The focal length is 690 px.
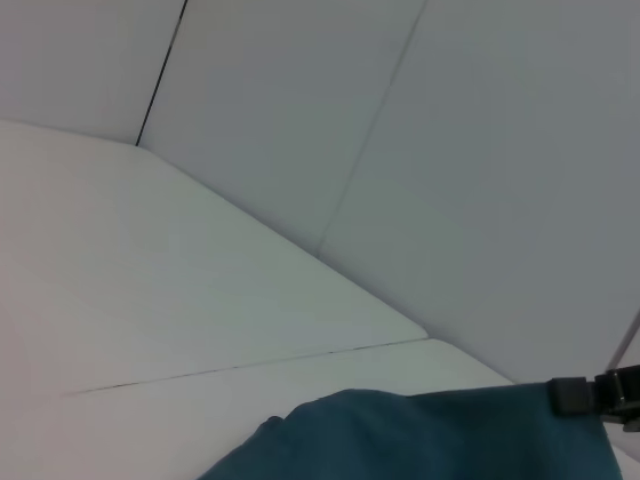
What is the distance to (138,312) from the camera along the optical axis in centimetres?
55.5

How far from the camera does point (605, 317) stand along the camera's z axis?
742 millimetres

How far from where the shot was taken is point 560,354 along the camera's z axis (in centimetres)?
76.5

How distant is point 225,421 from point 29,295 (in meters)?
0.177

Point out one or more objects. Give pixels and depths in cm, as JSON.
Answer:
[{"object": "shirt", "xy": [430, 452], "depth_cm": 44.4}]

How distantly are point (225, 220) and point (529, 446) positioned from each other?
0.579m

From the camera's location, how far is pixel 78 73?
0.999 metres

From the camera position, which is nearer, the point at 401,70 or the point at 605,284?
the point at 605,284

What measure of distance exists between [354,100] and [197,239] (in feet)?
0.959

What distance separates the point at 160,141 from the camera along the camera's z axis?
1.116m

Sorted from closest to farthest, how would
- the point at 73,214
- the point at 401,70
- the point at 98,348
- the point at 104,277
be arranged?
the point at 98,348
the point at 104,277
the point at 73,214
the point at 401,70

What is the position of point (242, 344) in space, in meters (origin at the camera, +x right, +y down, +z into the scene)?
(-0.064, 0.087, 0.579)

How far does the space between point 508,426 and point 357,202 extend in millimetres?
515

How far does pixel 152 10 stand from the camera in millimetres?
1049

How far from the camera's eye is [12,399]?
38.6 centimetres

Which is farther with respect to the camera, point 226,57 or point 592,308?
point 226,57

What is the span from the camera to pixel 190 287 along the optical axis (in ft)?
2.132

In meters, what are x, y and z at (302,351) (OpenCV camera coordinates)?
(-0.016, 0.099, 0.616)
